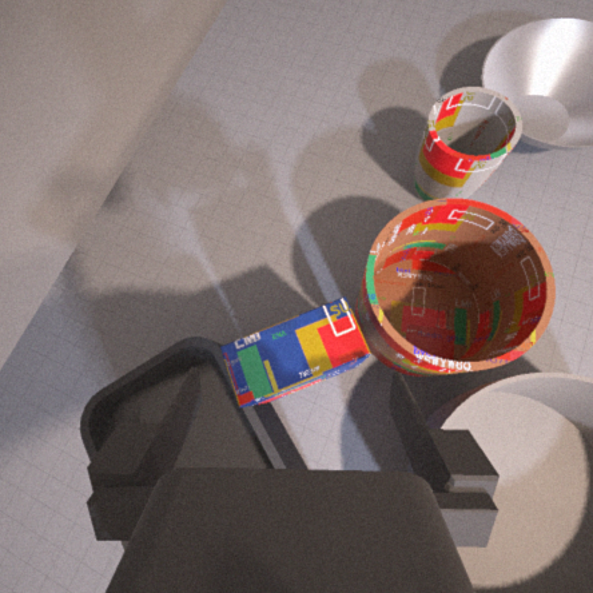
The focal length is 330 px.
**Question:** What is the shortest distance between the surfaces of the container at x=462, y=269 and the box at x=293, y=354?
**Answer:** about 0.013 m

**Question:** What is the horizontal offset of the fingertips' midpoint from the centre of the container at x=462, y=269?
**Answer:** about 0.111 m

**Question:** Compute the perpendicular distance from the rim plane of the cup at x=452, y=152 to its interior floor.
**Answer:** about 0.069 m

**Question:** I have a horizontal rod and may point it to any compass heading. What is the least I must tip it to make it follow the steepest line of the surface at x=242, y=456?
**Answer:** about 0 deg

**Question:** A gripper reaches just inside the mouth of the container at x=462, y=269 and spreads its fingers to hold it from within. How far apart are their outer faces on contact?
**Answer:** about 0.098 m

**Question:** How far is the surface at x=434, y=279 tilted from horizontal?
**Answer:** about 0 deg

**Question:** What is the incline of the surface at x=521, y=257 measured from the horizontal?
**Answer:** about 90 deg

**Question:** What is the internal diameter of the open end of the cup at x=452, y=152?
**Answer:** about 0.057 m

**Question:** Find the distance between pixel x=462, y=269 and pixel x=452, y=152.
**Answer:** about 0.093 m

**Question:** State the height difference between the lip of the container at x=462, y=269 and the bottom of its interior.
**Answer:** about 0.092 m

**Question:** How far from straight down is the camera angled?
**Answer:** about 17 deg

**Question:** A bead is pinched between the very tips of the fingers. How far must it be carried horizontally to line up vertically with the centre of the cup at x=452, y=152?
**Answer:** about 0.225 m

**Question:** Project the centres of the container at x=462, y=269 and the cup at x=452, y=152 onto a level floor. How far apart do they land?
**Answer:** about 0.128 m

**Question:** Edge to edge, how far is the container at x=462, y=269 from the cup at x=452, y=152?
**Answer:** about 0.042 m

